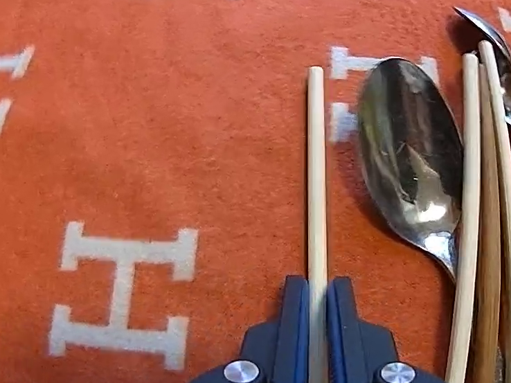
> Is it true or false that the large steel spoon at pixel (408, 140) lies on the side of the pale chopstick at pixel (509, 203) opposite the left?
False
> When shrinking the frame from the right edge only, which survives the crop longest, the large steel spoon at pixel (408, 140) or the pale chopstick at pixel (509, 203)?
The large steel spoon
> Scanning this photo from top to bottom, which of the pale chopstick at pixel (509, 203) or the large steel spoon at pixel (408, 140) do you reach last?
The pale chopstick
